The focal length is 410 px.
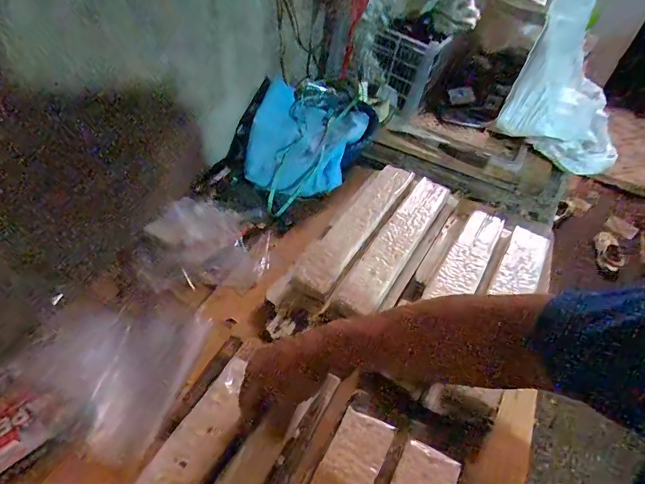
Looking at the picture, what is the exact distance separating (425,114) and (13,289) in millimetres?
952

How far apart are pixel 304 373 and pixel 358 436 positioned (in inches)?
4.23

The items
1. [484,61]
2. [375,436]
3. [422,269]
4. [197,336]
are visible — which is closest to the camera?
[375,436]

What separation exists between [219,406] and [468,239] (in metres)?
0.497

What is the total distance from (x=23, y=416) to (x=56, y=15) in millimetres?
609

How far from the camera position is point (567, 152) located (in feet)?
3.142

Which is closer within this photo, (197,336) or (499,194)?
(197,336)

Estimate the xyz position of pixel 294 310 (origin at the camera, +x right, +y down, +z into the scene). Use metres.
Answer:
(-0.044, 0.107, 0.650)

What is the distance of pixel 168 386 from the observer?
0.582m

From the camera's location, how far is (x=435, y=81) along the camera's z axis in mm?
1076

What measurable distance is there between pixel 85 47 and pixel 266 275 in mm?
488

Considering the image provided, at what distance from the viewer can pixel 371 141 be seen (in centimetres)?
98.1

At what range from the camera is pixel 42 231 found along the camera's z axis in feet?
2.075

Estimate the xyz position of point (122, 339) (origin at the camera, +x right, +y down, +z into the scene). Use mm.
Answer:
(-303, 147, 624)

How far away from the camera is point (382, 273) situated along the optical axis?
67.7cm

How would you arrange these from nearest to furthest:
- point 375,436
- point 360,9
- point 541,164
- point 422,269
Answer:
point 375,436 → point 422,269 → point 360,9 → point 541,164

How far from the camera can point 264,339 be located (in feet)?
2.075

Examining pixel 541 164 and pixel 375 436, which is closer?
pixel 375 436

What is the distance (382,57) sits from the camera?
3.282 ft

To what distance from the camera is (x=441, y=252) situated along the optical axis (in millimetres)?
780

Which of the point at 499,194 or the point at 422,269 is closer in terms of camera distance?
the point at 422,269

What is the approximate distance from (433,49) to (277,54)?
14.56 inches

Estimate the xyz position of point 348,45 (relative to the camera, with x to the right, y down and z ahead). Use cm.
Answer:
(6.2, -47.7, 100.1)
